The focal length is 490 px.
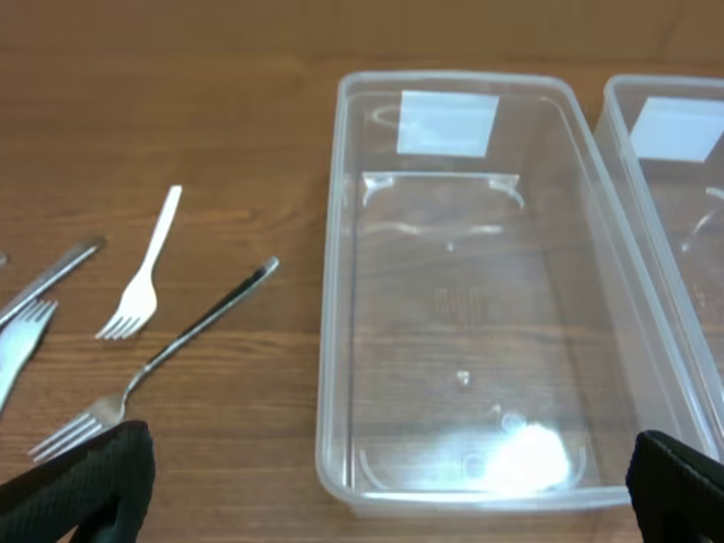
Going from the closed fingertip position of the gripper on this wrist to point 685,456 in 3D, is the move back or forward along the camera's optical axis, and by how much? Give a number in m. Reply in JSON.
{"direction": "back", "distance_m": 0.018}

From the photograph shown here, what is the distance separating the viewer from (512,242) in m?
0.411

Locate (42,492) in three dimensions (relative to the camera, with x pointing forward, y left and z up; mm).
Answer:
(69, 44, -30)

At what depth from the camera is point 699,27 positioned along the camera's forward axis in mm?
546

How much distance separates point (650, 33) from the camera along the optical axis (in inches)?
21.81

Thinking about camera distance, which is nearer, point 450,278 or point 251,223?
point 450,278

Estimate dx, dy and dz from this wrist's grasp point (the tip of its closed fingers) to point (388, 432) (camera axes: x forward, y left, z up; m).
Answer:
(0.222, -0.012, -0.070)

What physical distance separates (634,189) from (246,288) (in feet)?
0.939

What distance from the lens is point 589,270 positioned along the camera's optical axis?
0.392 metres

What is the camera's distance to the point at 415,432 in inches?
12.47

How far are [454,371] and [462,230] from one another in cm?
13.3

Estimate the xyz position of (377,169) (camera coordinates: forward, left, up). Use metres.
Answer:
(0.454, -0.015, 0.094)

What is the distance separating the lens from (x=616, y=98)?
38.6 centimetres

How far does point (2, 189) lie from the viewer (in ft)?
1.480

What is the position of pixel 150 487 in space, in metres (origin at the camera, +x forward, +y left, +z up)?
(0.099, 0.042, -0.043)

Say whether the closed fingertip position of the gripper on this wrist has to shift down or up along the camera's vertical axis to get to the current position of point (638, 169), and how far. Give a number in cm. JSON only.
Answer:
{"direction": "up", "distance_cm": 10.4}

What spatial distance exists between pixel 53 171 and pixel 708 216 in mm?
603

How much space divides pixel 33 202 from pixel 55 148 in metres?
0.072

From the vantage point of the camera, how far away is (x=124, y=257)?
0.404m

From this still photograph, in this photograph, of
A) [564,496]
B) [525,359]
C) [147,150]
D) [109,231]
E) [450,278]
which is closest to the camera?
[564,496]

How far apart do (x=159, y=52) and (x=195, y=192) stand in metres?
0.244

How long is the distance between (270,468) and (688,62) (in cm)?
65.5

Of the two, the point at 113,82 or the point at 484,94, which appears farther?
the point at 113,82

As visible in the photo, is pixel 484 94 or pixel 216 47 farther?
pixel 216 47

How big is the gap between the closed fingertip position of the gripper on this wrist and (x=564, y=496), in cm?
15.0

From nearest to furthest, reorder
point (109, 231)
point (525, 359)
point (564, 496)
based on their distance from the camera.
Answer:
point (564, 496)
point (525, 359)
point (109, 231)

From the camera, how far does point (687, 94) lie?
15.27 inches
